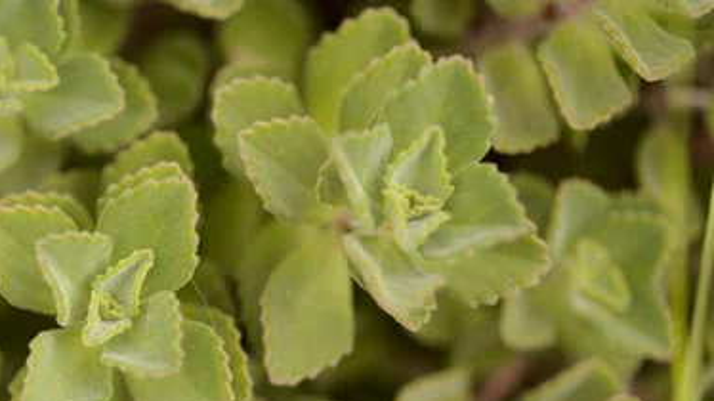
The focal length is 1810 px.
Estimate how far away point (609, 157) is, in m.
0.396
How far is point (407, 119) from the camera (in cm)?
31.8
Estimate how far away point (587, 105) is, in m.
0.341
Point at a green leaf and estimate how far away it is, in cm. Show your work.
Position in the image: (308, 312)
Endpoints: (293, 384), (323, 239)
Size in the image = sqrt((323 - 293)**2 + (384 - 239)**2) = 148 px
True size ~ 2.7 cm
Depth = focal length * true size / size in the image = 1810 * 2.7 / 148 = 33.0 cm
